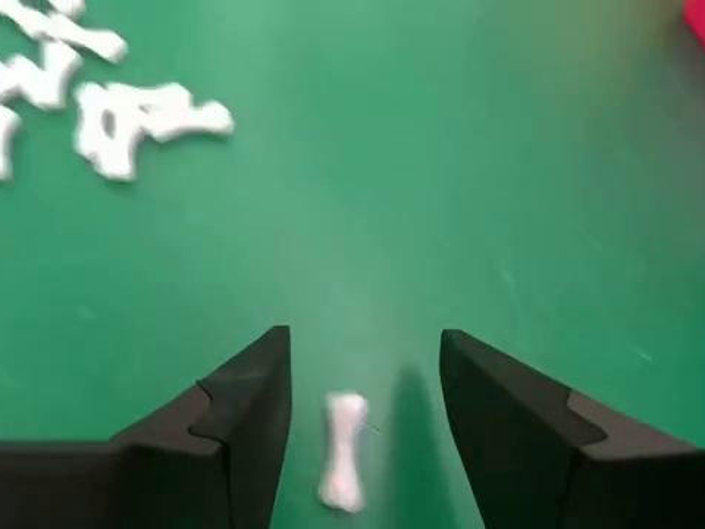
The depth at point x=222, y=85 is 0.158 meters.
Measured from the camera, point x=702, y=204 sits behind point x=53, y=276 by 0.044 meters.
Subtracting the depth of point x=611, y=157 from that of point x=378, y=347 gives -0.042 meters.
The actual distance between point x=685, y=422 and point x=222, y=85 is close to 0.168 meters.
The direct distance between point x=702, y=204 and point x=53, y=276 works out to 0.201 meters.
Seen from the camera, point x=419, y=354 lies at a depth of 0.126 meters.
